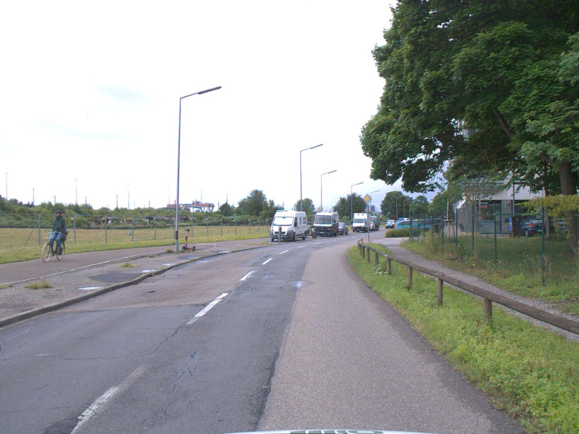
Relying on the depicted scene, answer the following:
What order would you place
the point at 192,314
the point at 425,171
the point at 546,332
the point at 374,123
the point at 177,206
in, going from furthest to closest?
the point at 177,206 → the point at 425,171 → the point at 374,123 → the point at 192,314 → the point at 546,332

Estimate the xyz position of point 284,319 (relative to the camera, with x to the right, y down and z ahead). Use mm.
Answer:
(-77, 1473, 8791)

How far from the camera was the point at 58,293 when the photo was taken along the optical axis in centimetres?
1394

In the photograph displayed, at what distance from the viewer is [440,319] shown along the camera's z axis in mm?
8154

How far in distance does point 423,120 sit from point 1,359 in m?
16.3

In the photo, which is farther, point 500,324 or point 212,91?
point 212,91

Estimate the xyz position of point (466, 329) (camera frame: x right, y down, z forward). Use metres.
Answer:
(2.18, 1.32, 7.15)

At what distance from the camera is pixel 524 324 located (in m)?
7.67

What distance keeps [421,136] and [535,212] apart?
9.14 m

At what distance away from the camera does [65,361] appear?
22.2 feet

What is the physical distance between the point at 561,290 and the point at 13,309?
10.3 meters

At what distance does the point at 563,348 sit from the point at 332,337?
2764mm

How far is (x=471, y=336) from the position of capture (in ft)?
22.0

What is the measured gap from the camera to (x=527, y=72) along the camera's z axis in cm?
1559

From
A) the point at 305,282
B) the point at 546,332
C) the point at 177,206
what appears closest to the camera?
the point at 546,332

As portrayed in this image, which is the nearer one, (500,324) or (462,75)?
(500,324)

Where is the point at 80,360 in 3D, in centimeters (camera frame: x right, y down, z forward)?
(-239, 156, 677)

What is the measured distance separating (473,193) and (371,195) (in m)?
23.7

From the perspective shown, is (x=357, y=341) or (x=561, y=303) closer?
(x=357, y=341)

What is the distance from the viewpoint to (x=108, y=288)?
15011 millimetres

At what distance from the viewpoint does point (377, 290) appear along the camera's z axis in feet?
42.0

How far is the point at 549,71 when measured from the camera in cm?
1535

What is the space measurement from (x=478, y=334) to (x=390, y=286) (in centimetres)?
553
